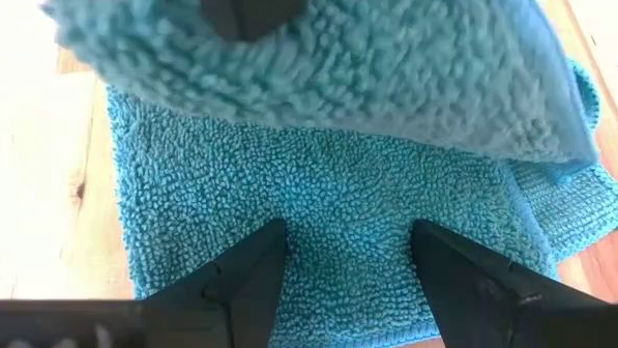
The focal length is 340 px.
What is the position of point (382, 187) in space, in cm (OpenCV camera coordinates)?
(2.4, 0.5, 10.9)

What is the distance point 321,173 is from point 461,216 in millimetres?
47

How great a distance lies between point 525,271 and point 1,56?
0.170 meters

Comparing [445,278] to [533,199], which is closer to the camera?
[445,278]

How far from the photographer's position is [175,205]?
4.19 inches

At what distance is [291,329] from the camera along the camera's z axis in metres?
0.097

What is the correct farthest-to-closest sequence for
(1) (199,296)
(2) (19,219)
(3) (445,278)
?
1. (2) (19,219)
2. (3) (445,278)
3. (1) (199,296)

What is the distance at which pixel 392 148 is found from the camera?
116 millimetres

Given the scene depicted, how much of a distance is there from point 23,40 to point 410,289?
0.155 meters

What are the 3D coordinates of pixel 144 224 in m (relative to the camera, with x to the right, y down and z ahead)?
(-0.050, 0.015, 0.104)

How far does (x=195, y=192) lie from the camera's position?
0.108m

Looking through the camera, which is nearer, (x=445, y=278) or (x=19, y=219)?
(x=445, y=278)

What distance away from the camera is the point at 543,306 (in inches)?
2.12

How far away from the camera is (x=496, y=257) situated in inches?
2.91

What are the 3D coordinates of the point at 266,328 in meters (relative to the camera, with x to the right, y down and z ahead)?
(-0.011, 0.039, 0.084)

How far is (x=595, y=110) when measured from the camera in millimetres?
107

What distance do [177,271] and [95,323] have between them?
0.224 feet

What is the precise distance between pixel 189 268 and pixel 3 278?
52 millimetres

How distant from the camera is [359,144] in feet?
0.381

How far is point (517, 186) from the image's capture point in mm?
110

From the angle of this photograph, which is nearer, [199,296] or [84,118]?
[199,296]

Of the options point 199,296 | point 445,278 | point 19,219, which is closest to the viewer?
point 199,296
